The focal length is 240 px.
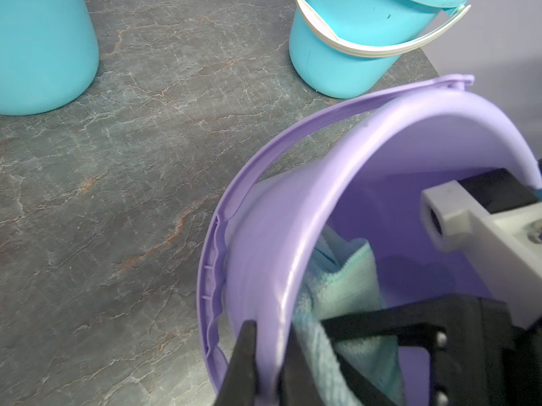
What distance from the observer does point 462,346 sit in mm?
94

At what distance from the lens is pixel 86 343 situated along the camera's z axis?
22.1 centimetres

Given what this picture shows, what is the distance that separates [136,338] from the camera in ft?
0.764

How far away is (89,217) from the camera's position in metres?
0.255

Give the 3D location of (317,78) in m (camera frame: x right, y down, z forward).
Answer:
(0.073, -0.188, 0.382)

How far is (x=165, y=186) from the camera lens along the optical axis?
0.289 meters

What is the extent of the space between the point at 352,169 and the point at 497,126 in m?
0.089

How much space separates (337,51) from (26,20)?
33.0cm

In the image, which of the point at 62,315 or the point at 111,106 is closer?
the point at 62,315

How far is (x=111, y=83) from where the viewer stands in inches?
12.30

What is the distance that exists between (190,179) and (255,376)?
26.0 centimetres

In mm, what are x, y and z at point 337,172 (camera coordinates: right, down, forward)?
(21, -9, 77)

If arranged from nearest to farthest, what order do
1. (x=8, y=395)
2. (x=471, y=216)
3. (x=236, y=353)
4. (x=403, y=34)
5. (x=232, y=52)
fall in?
(x=236, y=353)
(x=471, y=216)
(x=8, y=395)
(x=403, y=34)
(x=232, y=52)

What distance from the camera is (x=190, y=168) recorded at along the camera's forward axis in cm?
30.6

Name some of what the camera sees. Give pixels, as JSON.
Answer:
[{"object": "bucket", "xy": [285, 225]}]

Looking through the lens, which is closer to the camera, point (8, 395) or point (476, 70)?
point (8, 395)

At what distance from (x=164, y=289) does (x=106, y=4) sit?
415 mm

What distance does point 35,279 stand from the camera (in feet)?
0.736
